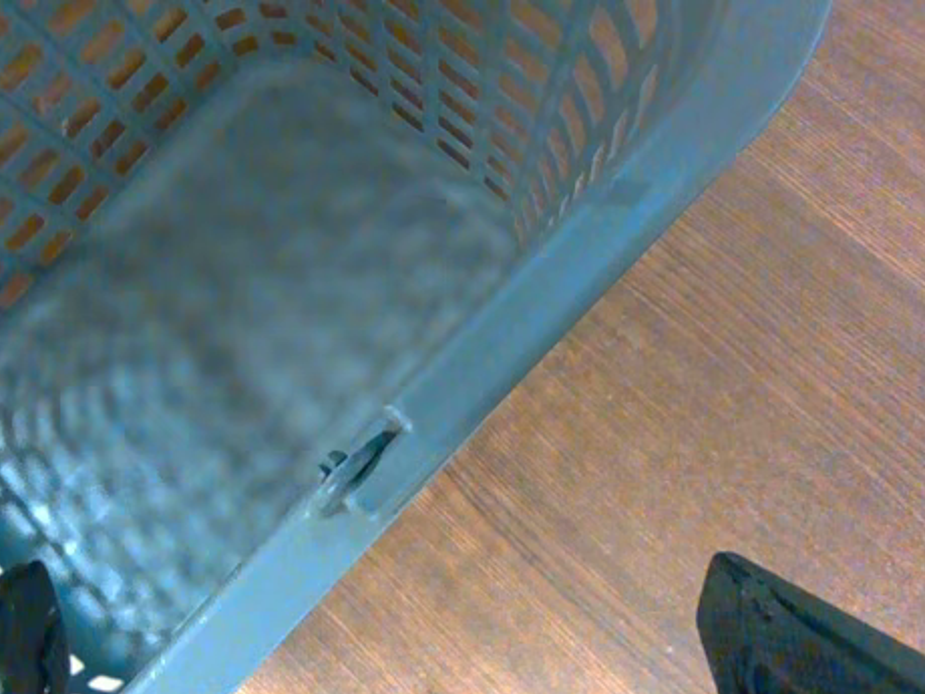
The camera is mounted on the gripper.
Question: The distance from the gripper fingertips to the grey-blue perforated plastic basket at pixel 545,262 is what? A rough figure will do. Don't use digits.
Answer: Eight centimetres

